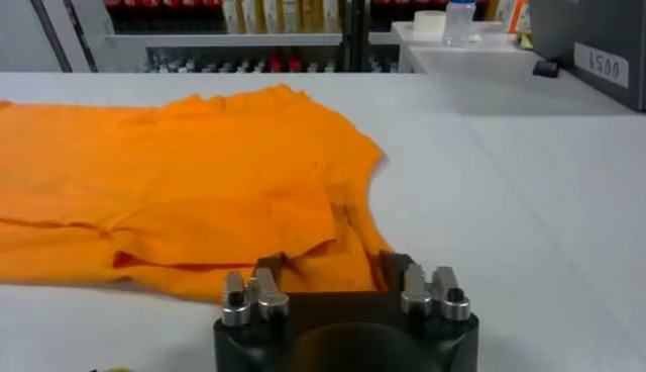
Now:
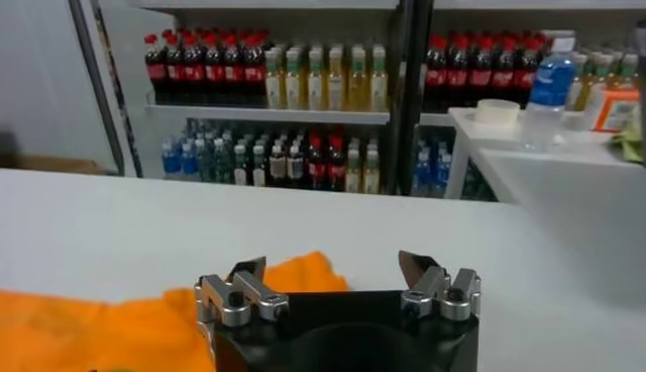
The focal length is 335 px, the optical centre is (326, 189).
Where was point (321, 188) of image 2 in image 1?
hidden
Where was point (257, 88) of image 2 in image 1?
[215, 13]
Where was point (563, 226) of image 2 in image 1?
[455, 84]
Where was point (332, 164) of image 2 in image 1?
hidden
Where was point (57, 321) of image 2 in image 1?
[80, 140]
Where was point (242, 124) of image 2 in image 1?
[205, 56]
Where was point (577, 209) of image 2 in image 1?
[470, 76]
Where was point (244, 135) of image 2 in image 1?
[207, 65]
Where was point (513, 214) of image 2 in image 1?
[420, 79]
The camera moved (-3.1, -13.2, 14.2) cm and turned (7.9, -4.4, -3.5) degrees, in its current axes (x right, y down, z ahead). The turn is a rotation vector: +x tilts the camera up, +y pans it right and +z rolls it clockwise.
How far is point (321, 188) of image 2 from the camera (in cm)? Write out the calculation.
In image 1: hidden, so can't triangulate
Estimated depth ≈ 127.9 cm
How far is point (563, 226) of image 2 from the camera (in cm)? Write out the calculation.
In image 1: (455, 84)
Lens distortion: small
Corrected for the turn = (455, 84) rotated by (-7.9, 4.4, 3.5) degrees = (486, 139)
Disparity in y = 139 - 226 = -87 px
Pixels from centre = 139 - 189 = -50 px
Depth = (focal length × move down - pixels from centre × move ahead) / disparity = (335 × (-13.2) - (-50) × 14.2) / (-87) = (-4422 - (-710)) / (-87) = -3712 / (-87) = 42.7 cm
